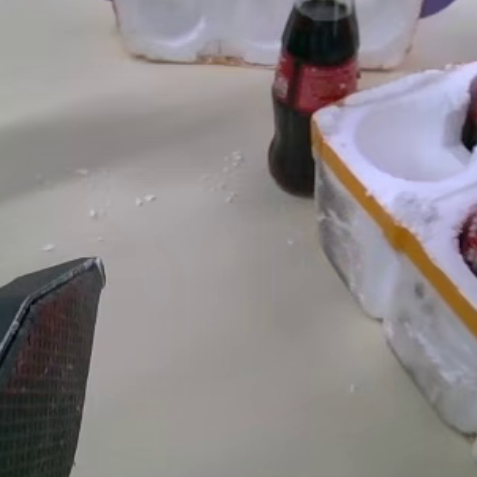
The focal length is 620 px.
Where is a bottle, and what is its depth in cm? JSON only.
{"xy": [319, 71], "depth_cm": 37.9}
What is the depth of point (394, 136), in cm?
36.7
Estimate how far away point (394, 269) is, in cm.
32.0
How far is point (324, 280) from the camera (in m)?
0.398
